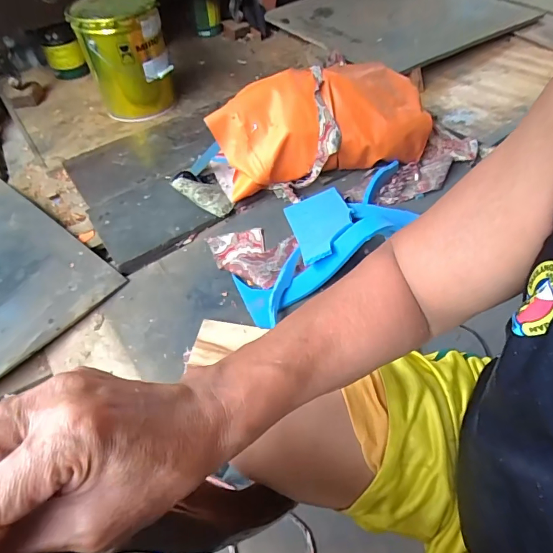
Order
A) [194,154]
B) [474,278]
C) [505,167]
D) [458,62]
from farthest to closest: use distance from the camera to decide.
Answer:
[458,62]
[194,154]
[474,278]
[505,167]

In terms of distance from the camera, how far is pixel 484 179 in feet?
0.894

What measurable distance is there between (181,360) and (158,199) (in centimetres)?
53.9

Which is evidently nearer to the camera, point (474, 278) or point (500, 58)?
point (474, 278)

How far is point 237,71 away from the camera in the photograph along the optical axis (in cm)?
191.2

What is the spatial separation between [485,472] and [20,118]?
2026 millimetres

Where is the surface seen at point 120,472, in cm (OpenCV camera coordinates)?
(-6.9, 8.7, 19.1)

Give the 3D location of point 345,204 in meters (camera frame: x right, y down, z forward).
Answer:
(0.173, -0.179, 1.071)

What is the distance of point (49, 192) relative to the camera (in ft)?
4.690

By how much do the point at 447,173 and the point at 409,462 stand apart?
3.147 ft

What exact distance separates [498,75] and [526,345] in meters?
1.705

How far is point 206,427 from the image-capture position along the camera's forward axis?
229 millimetres

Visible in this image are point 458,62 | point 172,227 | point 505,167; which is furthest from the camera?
point 458,62

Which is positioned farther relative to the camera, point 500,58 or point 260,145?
point 500,58

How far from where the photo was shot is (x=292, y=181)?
1.158m

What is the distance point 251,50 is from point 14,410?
81.73 inches

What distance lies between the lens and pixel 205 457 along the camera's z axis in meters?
0.222

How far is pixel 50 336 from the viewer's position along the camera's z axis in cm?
100.8

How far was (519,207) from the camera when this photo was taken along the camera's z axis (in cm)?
24.3

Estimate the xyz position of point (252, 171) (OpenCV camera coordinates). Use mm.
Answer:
(-62, -270, 1103)

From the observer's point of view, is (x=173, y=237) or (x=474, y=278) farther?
(x=173, y=237)

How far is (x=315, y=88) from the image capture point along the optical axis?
108.2cm

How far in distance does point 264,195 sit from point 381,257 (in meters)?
0.880
